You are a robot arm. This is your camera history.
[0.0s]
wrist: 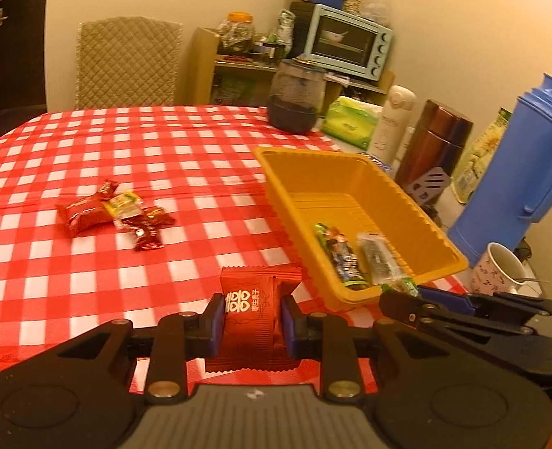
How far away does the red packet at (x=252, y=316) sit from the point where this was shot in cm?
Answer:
13 cm
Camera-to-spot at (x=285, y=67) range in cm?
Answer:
62 cm
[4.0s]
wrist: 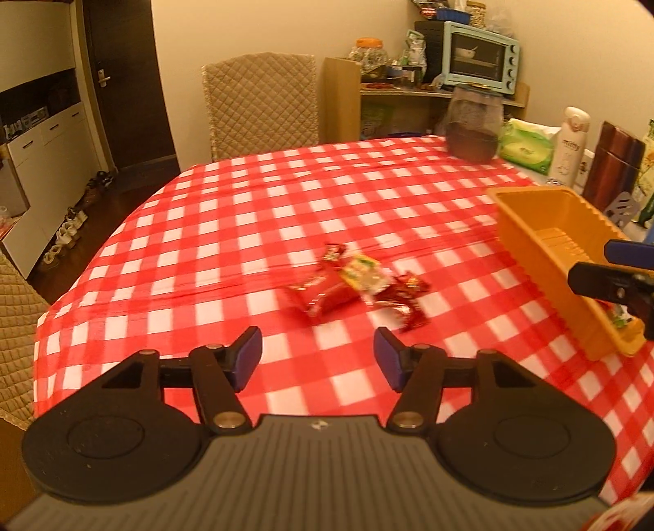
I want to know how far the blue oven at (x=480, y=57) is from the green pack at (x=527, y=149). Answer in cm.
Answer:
82 cm
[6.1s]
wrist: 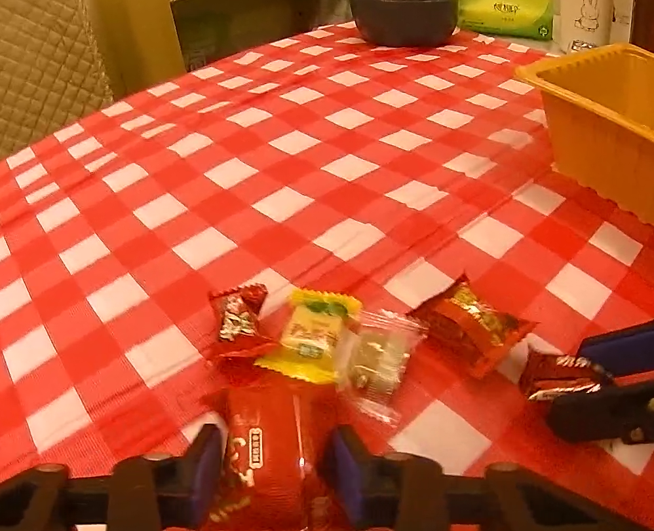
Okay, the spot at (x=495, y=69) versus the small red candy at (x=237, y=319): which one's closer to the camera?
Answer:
the small red candy at (x=237, y=319)
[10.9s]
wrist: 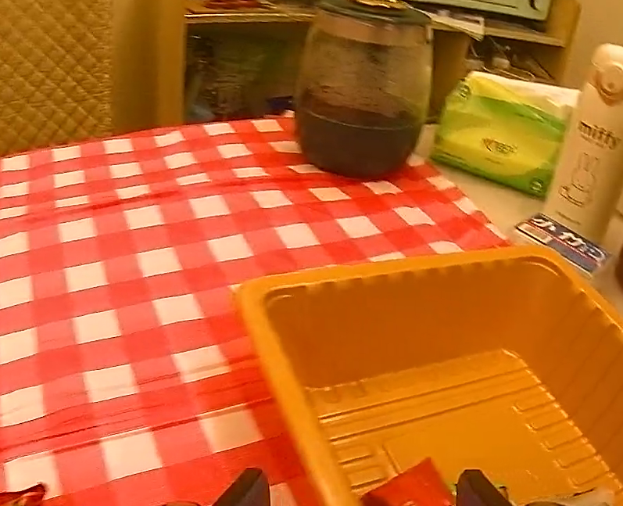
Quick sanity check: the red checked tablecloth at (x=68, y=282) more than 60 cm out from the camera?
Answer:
no
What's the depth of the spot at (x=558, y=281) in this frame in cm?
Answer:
35 cm
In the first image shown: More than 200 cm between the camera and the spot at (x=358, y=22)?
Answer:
no
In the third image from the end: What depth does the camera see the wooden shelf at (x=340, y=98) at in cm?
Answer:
110 cm
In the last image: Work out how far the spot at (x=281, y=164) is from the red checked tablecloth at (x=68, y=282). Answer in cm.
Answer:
25 cm
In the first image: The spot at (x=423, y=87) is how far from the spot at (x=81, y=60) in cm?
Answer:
145 cm
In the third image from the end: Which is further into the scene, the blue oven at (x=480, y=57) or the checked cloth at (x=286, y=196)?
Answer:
the blue oven
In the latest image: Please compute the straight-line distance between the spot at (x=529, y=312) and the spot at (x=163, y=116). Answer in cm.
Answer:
95 cm
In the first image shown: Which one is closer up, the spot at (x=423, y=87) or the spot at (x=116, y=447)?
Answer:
the spot at (x=116, y=447)
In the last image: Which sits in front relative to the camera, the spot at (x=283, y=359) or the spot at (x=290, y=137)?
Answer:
the spot at (x=283, y=359)
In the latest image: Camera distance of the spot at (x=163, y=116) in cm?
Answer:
114 cm
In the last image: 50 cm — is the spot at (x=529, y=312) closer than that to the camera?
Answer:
yes
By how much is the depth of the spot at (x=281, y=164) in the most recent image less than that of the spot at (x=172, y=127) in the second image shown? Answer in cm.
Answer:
63 cm
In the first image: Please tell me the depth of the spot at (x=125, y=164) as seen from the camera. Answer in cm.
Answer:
45 cm
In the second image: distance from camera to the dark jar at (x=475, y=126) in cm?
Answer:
52 cm
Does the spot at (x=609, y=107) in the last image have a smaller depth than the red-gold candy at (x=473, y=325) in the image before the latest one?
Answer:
no
